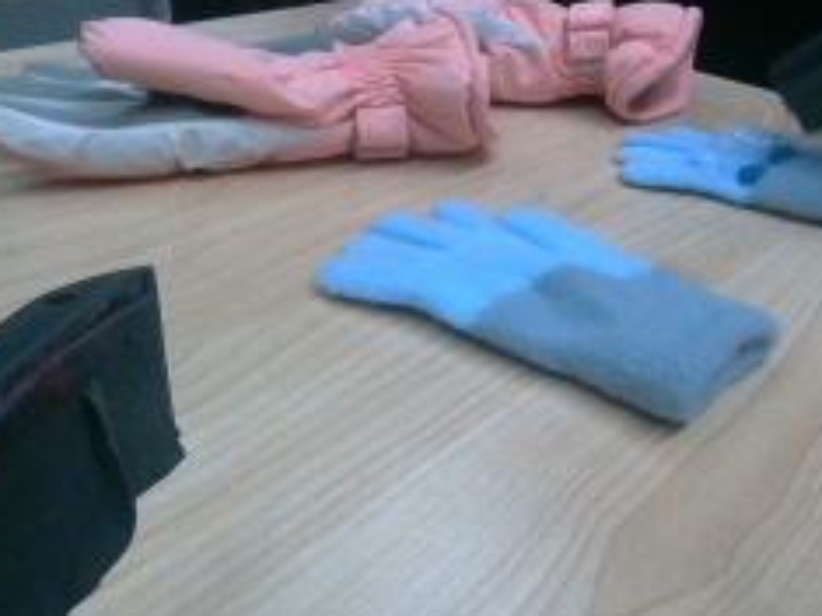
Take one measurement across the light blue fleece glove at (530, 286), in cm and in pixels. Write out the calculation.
Real size ≈ 13.1 cm
Edge pixels: (370, 226), (750, 370)
Apparent size = √((750 - 370)² + (370 - 226)²) = 406 px
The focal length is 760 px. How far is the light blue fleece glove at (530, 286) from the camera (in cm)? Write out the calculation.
Depth = focal length · real size / apparent size = 760 · 13.1 / 406 = 24.5 cm
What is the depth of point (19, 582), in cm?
6.6
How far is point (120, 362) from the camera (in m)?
0.083
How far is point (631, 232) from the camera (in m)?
0.290
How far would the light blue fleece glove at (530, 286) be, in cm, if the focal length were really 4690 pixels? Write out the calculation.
Depth = focal length · real size / apparent size = 4690 · 13.1 / 406 = 151.3 cm
